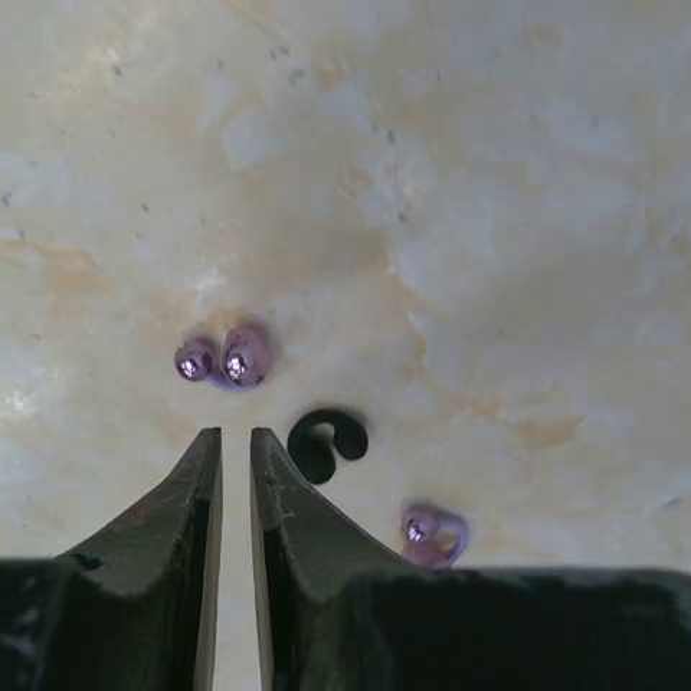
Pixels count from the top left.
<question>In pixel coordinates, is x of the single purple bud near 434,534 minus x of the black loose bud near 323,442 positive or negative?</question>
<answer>positive</answer>
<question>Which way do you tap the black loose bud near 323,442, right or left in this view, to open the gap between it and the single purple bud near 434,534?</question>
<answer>left</answer>
